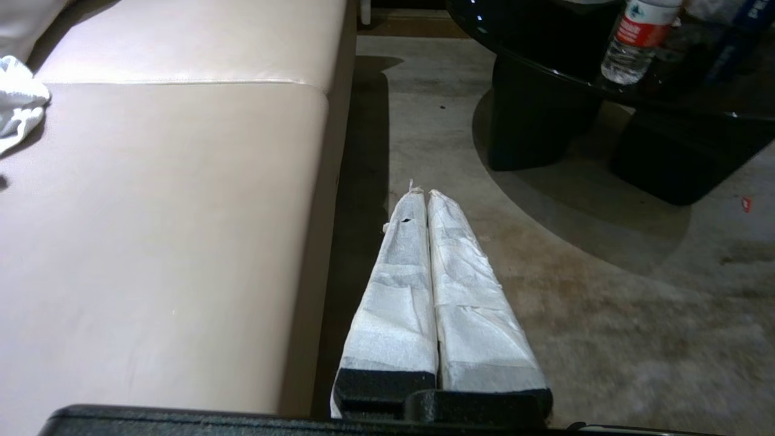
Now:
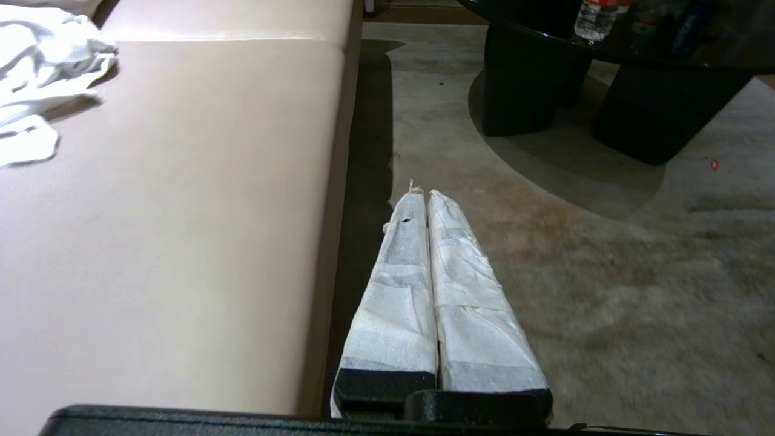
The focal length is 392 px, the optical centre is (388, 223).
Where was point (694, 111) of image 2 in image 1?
[729, 152]
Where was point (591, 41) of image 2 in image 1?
[621, 85]
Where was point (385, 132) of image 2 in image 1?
[381, 165]
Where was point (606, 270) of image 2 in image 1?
[631, 339]
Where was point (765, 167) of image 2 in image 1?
out of view
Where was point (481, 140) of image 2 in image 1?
[486, 175]
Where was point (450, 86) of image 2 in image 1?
[452, 110]
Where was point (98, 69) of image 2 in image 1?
[14, 133]
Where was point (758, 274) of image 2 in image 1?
out of view
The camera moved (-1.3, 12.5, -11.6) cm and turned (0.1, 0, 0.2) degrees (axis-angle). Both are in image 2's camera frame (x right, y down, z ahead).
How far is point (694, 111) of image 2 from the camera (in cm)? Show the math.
Match in image 1: (729, 152)
Lens distortion: small
Corrected for the turn = (729, 152) rotated by (-0.1, 0, -0.2) degrees = (729, 152)
Disparity in y = 152 − 111 = 41 px
Pixels from centre = 152 − 223 = -71 px
Depth = (focal length × move down − pixels from centre × move ahead) ÷ disparity = (392 × 12.5 − (-71) × (-11.6)) ÷ 41 = (4900 − 823.6) ÷ 41 = 4076.4 ÷ 41 = 99.4 cm
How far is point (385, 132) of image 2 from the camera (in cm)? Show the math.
Match in image 1: (381, 165)
Lens distortion: small
Corrected for the turn = (381, 165) rotated by (-0.1, 0, -0.2) degrees = (381, 166)
Disparity in y = 166 − 132 = 34 px
Pixels from centre = 166 − 223 = -57 px
Depth = (focal length × move down − pixels from centre × move ahead) ÷ disparity = (392 × 12.5 − (-57) × (-11.6)) ÷ 34 = (4900 − 661.2) ÷ 34 = 4238.8 ÷ 34 = 124.7 cm
